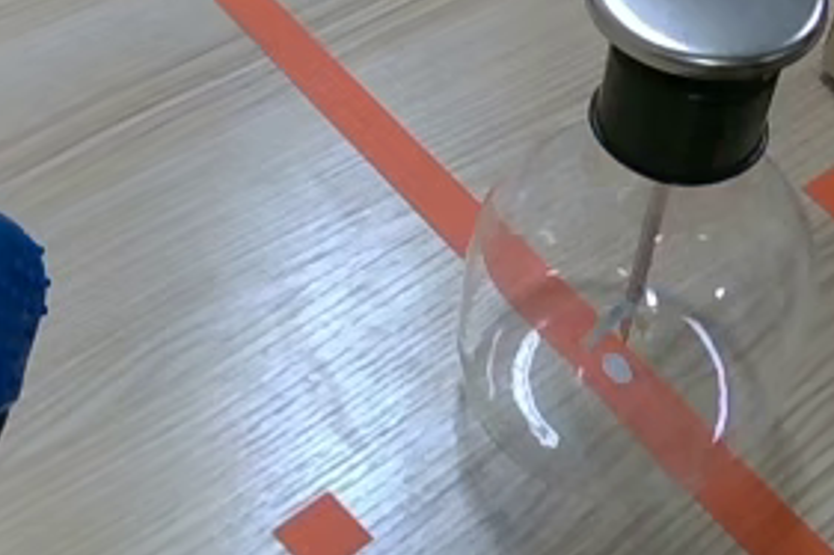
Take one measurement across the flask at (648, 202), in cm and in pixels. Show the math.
Real size ~ 7.6 cm
Edges: (502, 181), (805, 226)
Size in the image = sqrt((805 - 502)**2 + (226 - 181)**2) = 306 px
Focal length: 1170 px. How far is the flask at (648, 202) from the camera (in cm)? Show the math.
Distance from the camera = focal length * real size / size in the image = 1170 * 7.6 / 306 = 29.1 cm
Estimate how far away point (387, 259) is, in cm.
38.3
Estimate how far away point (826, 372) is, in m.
0.360
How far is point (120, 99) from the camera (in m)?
0.426
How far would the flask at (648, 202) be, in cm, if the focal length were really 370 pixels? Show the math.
Distance from the camera = focal length * real size / size in the image = 370 * 7.6 / 306 = 9.2 cm
